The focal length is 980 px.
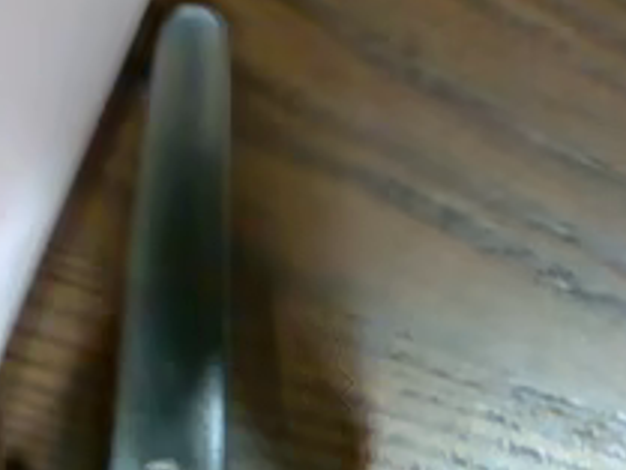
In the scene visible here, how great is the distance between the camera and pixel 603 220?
0.295 ft

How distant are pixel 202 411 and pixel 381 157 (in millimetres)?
27

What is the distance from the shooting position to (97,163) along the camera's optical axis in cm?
7.9

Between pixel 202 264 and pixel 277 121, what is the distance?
0.045ft

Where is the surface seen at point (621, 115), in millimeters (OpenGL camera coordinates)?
(26, 10, -86)

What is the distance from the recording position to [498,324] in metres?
0.093

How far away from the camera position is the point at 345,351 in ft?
0.301

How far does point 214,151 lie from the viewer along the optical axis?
0.259 feet

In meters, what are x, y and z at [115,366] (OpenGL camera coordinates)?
(-0.018, -0.012, -0.088)

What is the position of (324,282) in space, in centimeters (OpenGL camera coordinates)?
(0.1, -0.4, -8.8)

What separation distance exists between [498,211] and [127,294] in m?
0.033

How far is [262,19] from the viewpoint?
0.251ft

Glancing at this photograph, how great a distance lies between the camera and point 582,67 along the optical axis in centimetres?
8.3

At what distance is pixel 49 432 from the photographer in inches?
3.56

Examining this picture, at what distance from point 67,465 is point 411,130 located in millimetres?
45

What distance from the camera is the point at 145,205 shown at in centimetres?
8.0
